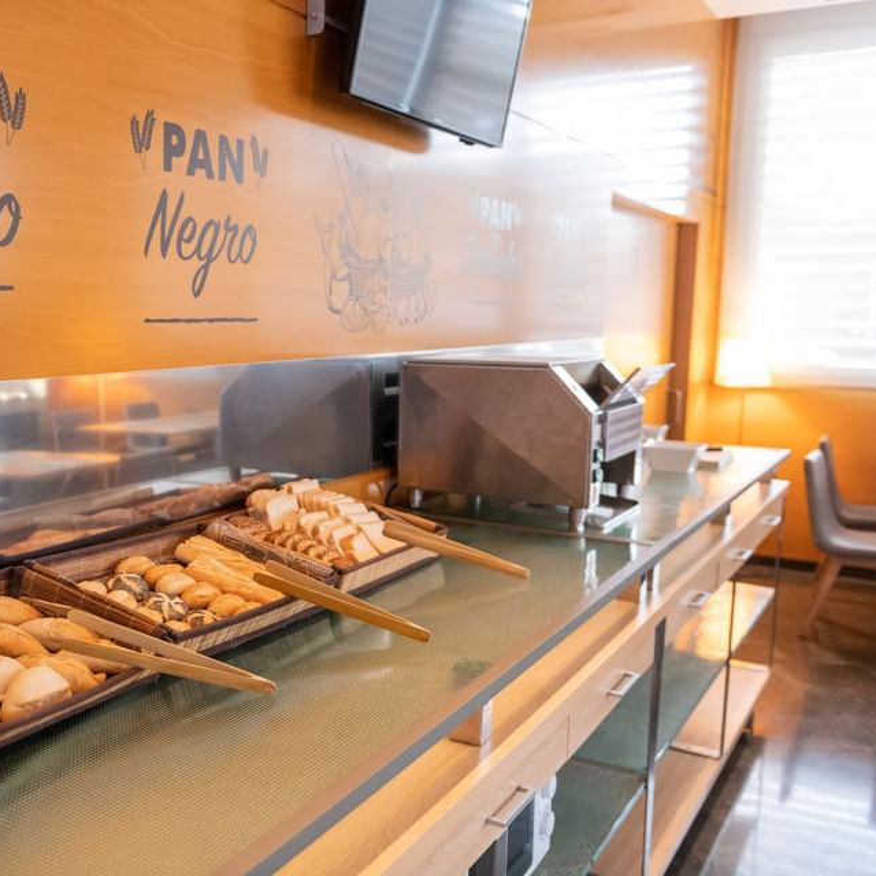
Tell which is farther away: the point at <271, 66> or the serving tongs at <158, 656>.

the point at <271, 66>

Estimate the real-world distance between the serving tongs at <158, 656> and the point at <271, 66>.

around 3.8 feet

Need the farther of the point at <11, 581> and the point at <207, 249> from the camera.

the point at <207, 249>

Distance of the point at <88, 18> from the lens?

around 6.4 feet

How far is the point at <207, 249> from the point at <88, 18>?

around 1.5 feet

